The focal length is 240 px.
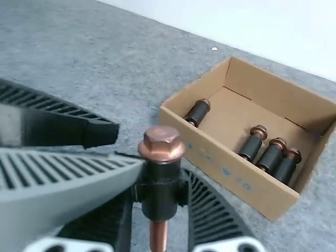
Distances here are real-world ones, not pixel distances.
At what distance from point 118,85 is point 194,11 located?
230 millimetres

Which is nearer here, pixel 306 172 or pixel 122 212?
pixel 122 212

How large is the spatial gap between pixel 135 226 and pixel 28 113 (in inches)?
5.96

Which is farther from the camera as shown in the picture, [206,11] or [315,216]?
[206,11]

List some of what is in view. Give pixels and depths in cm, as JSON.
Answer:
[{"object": "copper bolt", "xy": [161, 143], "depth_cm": 9.6}, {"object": "box", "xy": [225, 168], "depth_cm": 22.7}, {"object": "black sleeve", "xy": [158, 194], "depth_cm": 10.8}]

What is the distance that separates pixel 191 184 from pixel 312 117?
24.9 cm

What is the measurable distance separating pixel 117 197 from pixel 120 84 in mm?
275

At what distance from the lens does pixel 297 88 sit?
287mm

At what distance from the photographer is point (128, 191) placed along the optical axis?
0.102 m

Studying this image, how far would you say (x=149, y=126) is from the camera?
297 millimetres

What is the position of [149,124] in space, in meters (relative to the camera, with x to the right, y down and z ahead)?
(-0.031, -0.001, 0.299)

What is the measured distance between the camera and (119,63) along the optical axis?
0.388 metres

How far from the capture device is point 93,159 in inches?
3.45

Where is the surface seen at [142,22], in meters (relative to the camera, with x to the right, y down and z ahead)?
(-0.068, -0.219, 0.501)

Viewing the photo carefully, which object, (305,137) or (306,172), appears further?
(305,137)

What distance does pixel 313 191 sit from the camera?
0.251 metres

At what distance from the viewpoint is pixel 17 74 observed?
13.58 inches

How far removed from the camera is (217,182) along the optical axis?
0.820 ft
